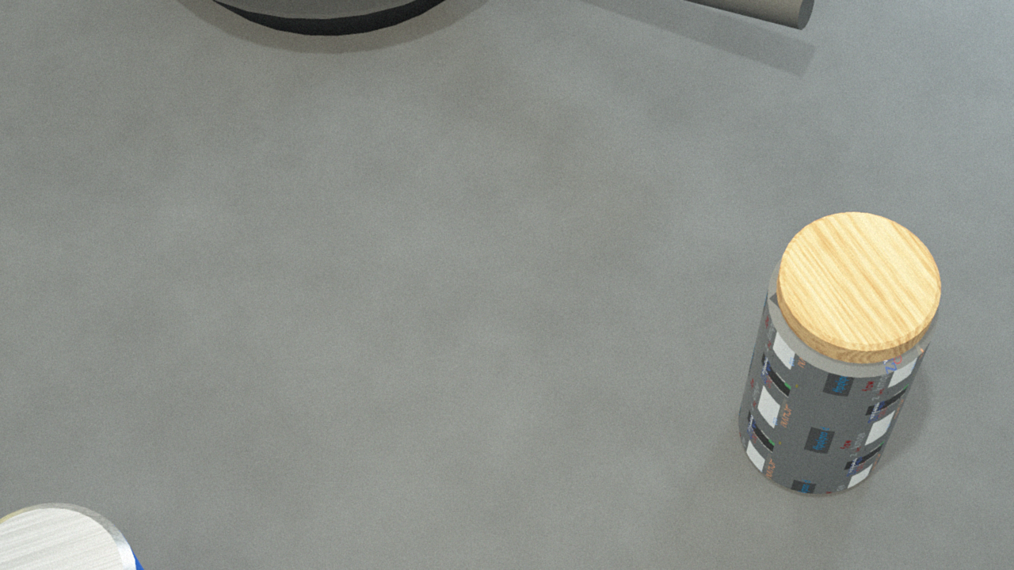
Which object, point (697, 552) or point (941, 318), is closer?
point (697, 552)

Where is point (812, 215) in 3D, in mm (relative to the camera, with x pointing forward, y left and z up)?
(860, -158, 36)

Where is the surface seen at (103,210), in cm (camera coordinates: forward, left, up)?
(87.1, 21.1, 3.9)

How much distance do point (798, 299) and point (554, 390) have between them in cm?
18.0

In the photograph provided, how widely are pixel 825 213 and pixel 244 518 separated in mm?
333

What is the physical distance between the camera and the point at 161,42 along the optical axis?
3.035ft

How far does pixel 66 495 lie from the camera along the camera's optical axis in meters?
0.792

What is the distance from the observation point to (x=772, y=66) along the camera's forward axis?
2.978 ft

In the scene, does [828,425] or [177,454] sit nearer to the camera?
[828,425]

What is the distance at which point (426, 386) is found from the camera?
2.678ft

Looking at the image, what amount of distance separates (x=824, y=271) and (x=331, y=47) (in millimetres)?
358

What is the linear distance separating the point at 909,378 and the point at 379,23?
14.47 inches

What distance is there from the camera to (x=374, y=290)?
843mm

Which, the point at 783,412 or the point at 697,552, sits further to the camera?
the point at 697,552

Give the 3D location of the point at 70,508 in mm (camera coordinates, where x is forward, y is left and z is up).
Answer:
(671, 176, -90)

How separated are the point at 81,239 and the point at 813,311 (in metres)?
0.398

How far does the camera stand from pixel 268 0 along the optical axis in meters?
0.933

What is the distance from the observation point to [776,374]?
2.314 feet

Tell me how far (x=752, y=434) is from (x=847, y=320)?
0.123 meters

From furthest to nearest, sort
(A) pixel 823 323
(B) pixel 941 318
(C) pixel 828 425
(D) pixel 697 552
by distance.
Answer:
(B) pixel 941 318 → (D) pixel 697 552 → (C) pixel 828 425 → (A) pixel 823 323

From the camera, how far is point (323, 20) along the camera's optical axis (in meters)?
0.879

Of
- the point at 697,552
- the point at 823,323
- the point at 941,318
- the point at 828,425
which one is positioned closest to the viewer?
the point at 823,323

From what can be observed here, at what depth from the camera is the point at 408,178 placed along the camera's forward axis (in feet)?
2.876
